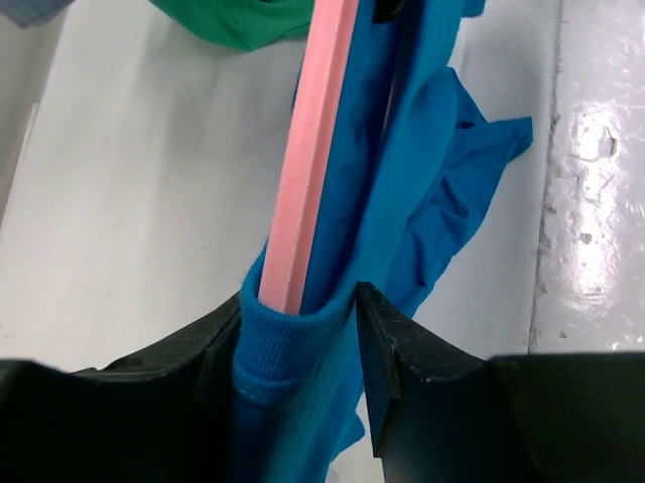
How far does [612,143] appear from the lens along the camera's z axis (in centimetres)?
38.1

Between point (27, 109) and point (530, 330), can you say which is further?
point (27, 109)

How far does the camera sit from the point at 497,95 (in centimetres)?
42.0

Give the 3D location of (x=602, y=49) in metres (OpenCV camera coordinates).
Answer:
(0.283, -0.202, 0.399)

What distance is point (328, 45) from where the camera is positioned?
0.10m

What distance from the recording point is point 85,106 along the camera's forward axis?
0.57 metres

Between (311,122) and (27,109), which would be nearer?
(311,122)

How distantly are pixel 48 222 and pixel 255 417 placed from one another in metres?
0.59

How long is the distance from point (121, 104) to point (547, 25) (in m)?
0.55

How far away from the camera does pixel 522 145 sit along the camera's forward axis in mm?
396

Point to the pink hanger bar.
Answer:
(311, 152)

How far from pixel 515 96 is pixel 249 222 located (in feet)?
1.06

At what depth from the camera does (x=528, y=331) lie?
37.3 cm

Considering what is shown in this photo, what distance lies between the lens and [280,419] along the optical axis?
10.1 centimetres

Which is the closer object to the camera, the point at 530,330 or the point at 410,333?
the point at 410,333

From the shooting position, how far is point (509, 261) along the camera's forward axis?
389 millimetres

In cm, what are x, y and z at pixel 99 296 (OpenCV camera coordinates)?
(-29.2, 6.4, 50.5)

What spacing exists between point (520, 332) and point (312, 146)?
1.153 feet
